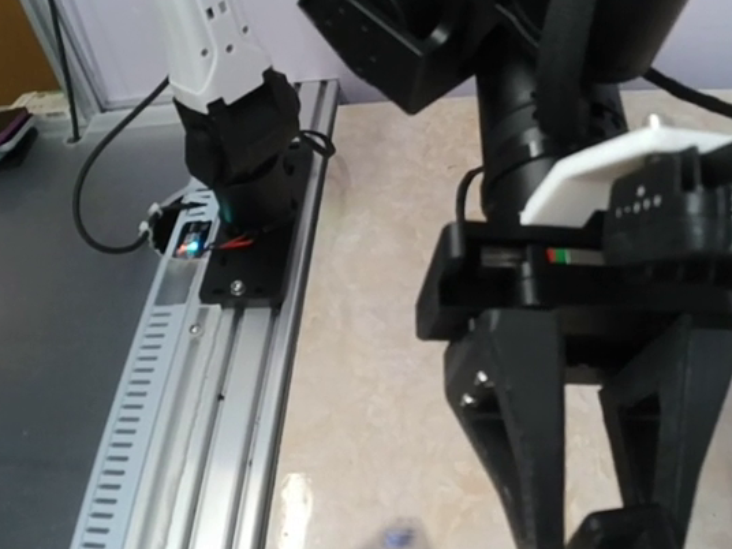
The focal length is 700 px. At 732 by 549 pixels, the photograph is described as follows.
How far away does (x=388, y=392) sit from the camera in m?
0.48

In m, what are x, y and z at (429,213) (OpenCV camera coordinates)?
(0.054, -0.052, 0.593)

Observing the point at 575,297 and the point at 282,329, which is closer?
the point at 575,297

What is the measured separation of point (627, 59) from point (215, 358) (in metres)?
0.39

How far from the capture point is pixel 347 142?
2.225 feet

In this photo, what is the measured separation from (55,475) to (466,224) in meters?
0.40

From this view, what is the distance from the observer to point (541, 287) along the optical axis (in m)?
0.19

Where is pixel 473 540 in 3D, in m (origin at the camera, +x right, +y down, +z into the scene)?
(0.064, 0.160, 0.401)

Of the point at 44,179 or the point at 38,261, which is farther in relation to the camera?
the point at 44,179

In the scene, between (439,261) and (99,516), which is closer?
(439,261)

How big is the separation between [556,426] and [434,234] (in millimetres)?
400

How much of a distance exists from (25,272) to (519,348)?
1.851 feet

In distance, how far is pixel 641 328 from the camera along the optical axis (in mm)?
200

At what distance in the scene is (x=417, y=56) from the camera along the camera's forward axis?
9.88 inches

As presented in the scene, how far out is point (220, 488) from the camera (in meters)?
0.45

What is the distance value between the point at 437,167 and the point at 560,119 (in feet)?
1.37

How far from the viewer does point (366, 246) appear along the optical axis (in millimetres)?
579

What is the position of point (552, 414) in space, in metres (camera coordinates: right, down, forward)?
(0.051, 0.038, 0.184)

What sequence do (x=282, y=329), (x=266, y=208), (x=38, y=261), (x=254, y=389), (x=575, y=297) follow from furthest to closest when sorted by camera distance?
(x=38, y=261) > (x=266, y=208) > (x=282, y=329) > (x=254, y=389) > (x=575, y=297)

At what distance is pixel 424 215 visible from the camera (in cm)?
59.5

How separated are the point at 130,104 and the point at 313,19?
0.56 m

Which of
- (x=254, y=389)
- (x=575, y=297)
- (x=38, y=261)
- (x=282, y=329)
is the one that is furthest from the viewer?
(x=38, y=261)

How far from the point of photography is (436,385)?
478mm
